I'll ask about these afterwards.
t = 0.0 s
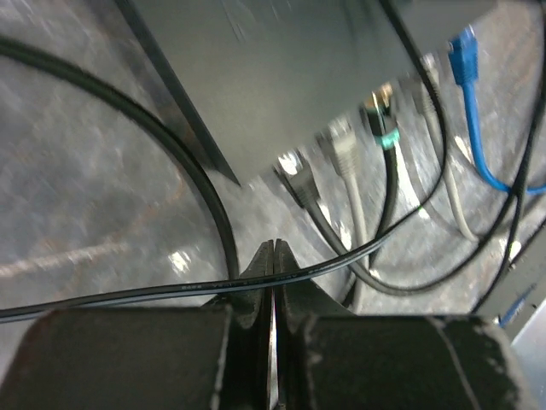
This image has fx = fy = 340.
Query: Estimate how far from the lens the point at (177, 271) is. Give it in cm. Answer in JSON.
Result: {"value_cm": 15.4}
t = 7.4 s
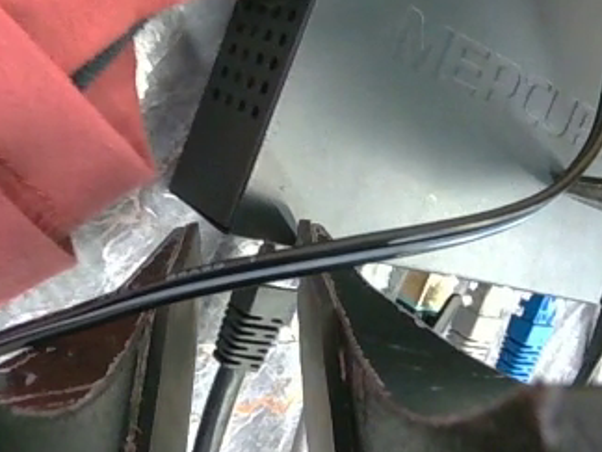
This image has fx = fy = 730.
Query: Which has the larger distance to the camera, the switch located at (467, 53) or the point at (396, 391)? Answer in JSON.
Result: {"value": "switch located at (467, 53)"}
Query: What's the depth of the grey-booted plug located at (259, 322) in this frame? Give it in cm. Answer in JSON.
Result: {"value_cm": 16.8}
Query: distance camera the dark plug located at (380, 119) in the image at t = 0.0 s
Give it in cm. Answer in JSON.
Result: {"value_cm": 16.1}
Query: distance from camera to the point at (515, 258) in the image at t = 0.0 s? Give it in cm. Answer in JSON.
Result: {"value_cm": 32.9}
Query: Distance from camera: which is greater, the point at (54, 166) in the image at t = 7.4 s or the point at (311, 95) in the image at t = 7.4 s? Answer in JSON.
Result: {"value": "point at (311, 95) in the image at t = 7.4 s"}
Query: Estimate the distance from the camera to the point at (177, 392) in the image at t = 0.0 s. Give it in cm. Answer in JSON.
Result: {"value_cm": 2.9}
